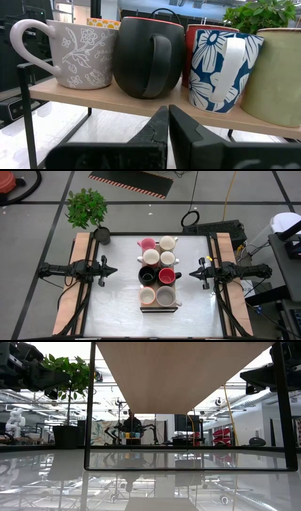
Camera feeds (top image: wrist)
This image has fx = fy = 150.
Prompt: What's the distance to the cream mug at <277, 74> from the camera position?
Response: 180 mm

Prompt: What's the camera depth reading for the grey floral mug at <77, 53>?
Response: 191 mm

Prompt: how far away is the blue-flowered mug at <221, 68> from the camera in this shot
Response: 174 mm

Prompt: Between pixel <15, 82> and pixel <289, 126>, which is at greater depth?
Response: Pixel <15, 82>

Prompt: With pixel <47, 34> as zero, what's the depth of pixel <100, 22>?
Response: 89 mm

